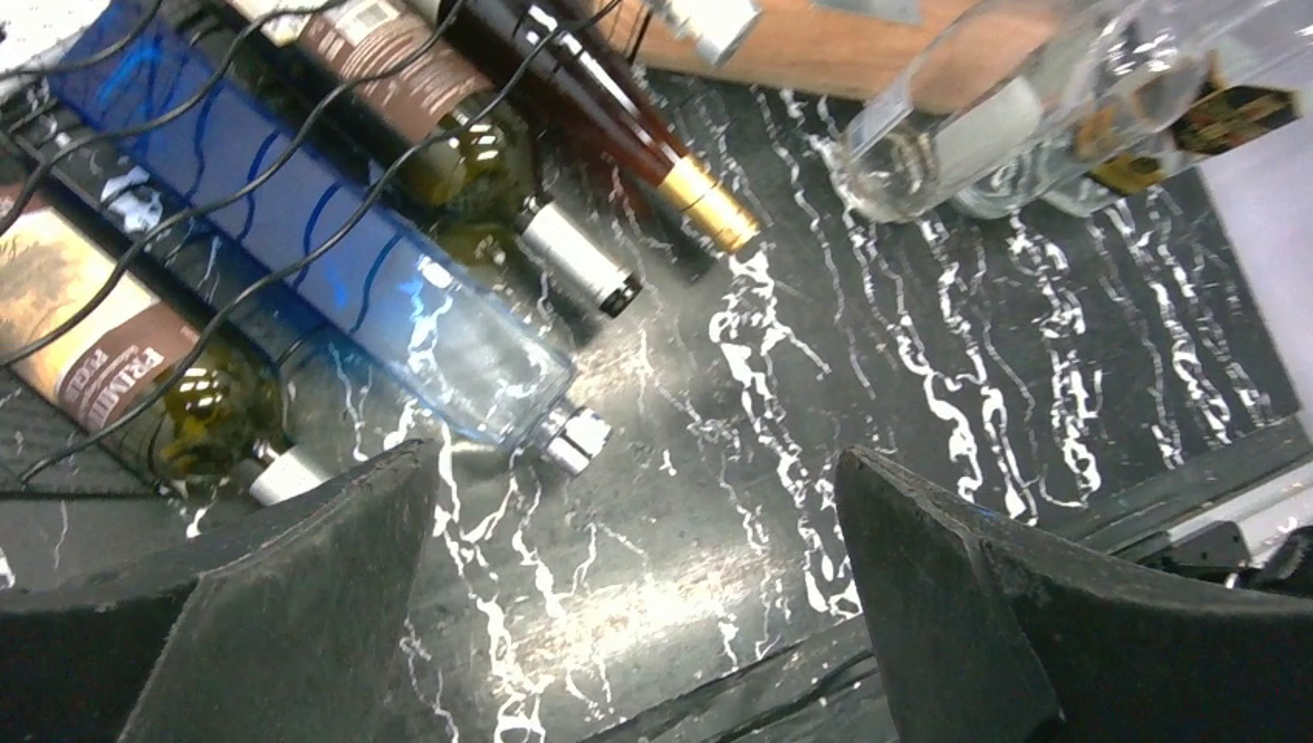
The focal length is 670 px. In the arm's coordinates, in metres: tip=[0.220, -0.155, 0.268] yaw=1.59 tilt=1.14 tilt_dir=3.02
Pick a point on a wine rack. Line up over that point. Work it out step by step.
Wine rack: pixel (56, 463)
Spot straight below the gripper: (506, 507)
Error right in the picture ~ -0.219 m
Error up in the picture ~ 0.016 m
Picture right, in the arm's axes = (cos(yaw), sin(yaw)) = (cos(1.59), sin(1.59)) = (-0.019, 1.000)
Picture up, in the arm's axes = (-sin(yaw), cos(yaw)) = (-1.000, -0.019)
Move = error right * picture right + error up * picture up = -0.219 * (-0.019, 1.000) + 0.016 * (-1.000, -0.019) = (-0.012, -0.219) m
New position = tip + move = (0.220, -0.155) + (-0.012, -0.219) = (0.208, -0.374) m
Length of the move = sqrt((-0.012)**2 + (-0.219)**2) = 0.219 m
Lined up to begin with (within 0.02 m)? 0.219 >= 0.02, so no
